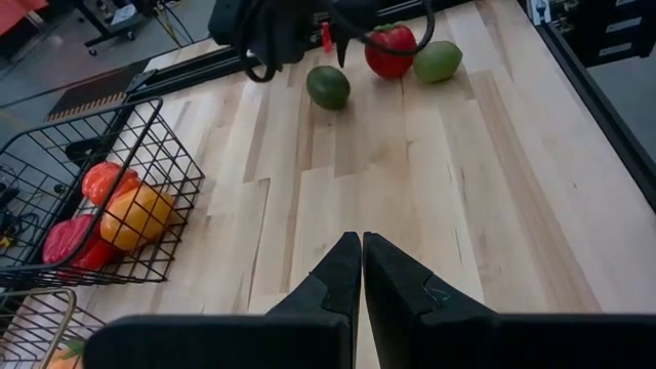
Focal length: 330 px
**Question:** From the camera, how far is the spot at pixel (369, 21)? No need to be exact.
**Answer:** 0.33 m.

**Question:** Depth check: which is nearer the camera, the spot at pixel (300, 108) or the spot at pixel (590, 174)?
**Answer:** the spot at pixel (590, 174)

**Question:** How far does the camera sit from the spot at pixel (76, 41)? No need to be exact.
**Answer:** About 4.02 m.

